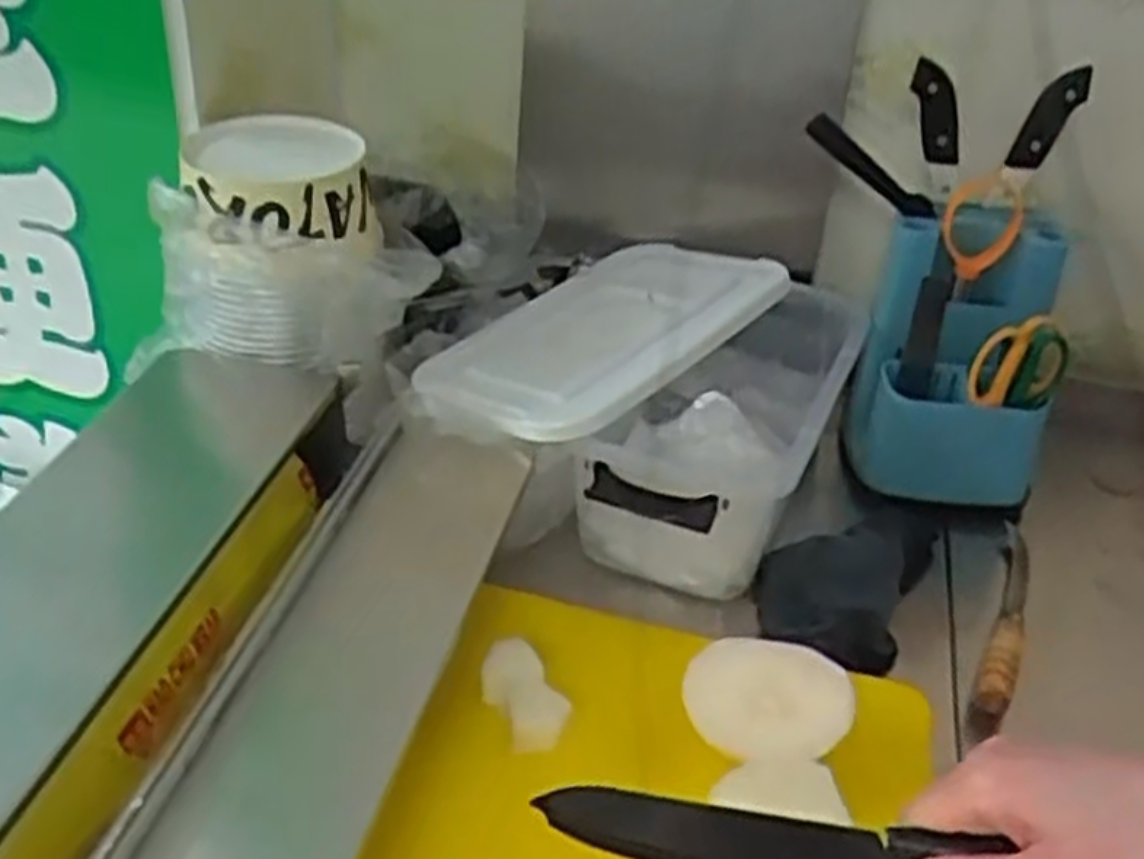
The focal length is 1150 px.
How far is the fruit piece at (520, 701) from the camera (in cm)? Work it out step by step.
Edge pixels: (490, 646), (554, 746)
Physical size ≈ 7.1 cm
Size in the image = sqrt((554 - 490)^2 + (746 - 646)^2) = 119 px
Distance = focal length * physical size / size in the image = 1150 * 7.1 / 119 = 68.6 cm
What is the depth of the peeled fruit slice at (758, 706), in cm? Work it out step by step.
Edge pixels: (681, 698), (856, 698)
Physical size ≈ 10.2 cm
Size in the image = 856 - 681 = 175 px
Distance = focal length * physical size / size in the image = 1150 * 10.2 / 175 = 67.0 cm
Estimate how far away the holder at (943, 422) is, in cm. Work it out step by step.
Edge pixels: (988, 207), (930, 503)
Physical size ≈ 21.9 cm
Size in the image = sqrt((988 - 930)^2 + (503 - 207)^2) = 302 px
Distance = focal length * physical size / size in the image = 1150 * 21.9 / 302 = 83.4 cm
